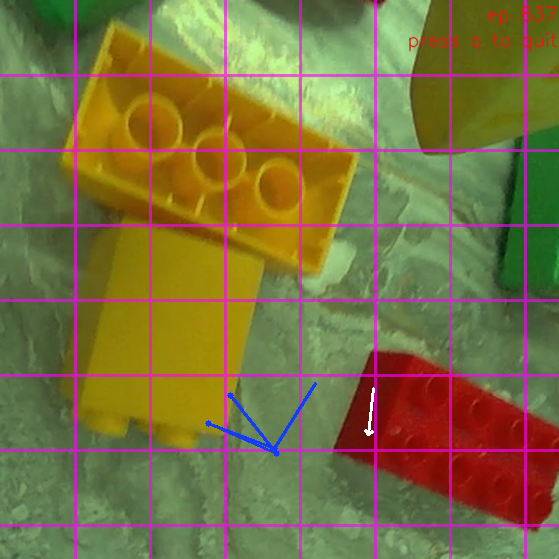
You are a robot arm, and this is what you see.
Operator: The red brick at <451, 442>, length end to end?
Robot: around 2.6 inches
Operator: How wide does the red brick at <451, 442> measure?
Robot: That'd be about 1.2 inches.
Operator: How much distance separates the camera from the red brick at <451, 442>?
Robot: Estimated at 6.8 inches.
